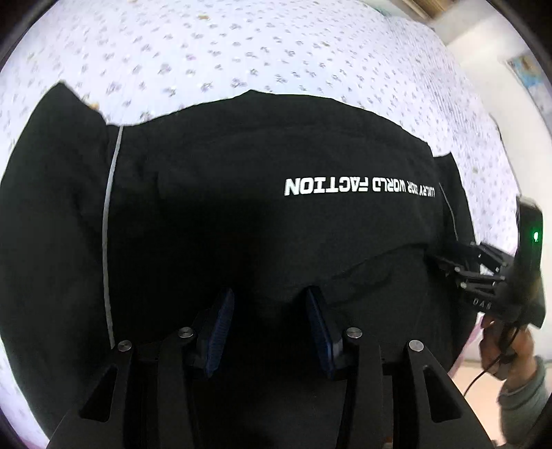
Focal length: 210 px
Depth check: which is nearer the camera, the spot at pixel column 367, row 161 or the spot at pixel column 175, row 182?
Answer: the spot at pixel column 175, row 182
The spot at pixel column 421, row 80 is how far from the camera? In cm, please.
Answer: 40.5 centimetres
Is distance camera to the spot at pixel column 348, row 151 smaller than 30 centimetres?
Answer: yes
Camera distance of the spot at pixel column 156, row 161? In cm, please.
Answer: 11.2 centimetres
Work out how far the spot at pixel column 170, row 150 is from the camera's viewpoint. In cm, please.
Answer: 11.3 centimetres
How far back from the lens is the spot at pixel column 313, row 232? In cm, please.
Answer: 11.7 centimetres
